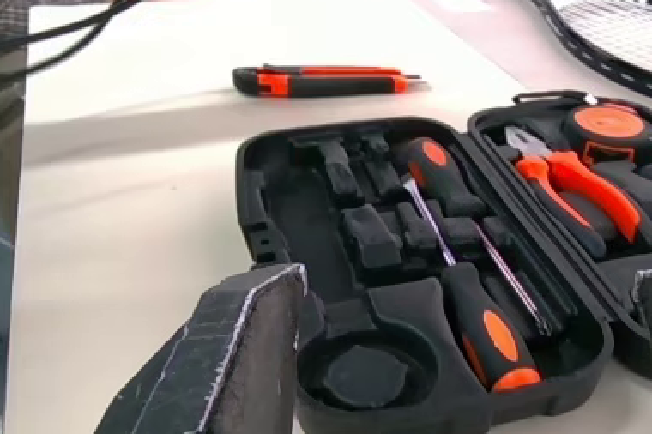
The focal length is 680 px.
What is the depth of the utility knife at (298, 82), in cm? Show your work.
True span ≈ 14.1 cm
Edges: (234, 81), (412, 84)
Span in the image = √((412 − 234)² + (84 − 81)²) = 178 px
Depth = focal length × true span ÷ span in the image = 680 × 14.1 ÷ 178 = 53.9 cm
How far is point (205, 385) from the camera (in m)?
0.07
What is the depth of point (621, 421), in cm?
28.6
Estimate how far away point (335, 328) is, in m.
0.30
